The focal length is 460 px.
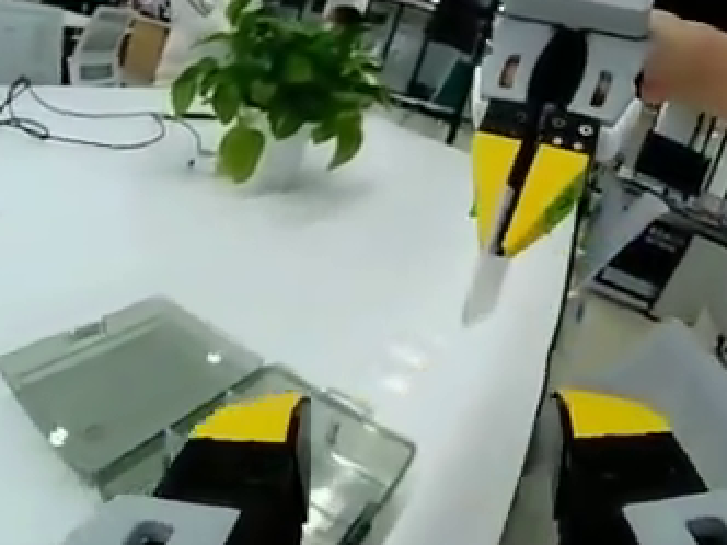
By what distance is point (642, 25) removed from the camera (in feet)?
0.531

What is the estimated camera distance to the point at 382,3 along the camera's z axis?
4695 mm

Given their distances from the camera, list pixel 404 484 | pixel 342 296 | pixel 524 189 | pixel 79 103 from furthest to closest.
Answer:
pixel 79 103, pixel 342 296, pixel 404 484, pixel 524 189

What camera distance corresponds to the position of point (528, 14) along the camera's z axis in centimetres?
19.0

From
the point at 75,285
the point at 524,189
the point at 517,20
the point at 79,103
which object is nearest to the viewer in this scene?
the point at 524,189

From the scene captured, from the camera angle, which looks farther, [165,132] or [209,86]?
[165,132]

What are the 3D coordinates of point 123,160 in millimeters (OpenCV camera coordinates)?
(-387, -159, 649)

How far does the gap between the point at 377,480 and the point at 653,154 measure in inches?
133.84

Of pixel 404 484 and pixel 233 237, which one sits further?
pixel 233 237

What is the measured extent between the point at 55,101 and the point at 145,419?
0.869 metres

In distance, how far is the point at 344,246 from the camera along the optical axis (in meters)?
0.638

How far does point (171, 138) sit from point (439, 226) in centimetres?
53.8

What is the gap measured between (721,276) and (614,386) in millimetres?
2740

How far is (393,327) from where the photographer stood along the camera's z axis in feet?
1.604

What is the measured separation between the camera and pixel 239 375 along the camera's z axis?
1.030 feet

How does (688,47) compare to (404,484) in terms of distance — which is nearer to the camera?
(688,47)

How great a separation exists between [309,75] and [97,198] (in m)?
0.343

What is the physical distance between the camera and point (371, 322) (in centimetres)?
48.4

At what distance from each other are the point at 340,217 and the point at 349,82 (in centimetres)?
21.3

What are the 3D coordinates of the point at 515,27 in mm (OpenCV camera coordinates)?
(74, -121, 196)

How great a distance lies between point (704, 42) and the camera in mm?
207

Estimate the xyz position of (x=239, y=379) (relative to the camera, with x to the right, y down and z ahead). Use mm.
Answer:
(-82, 72, 293)

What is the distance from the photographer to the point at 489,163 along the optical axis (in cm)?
17.0
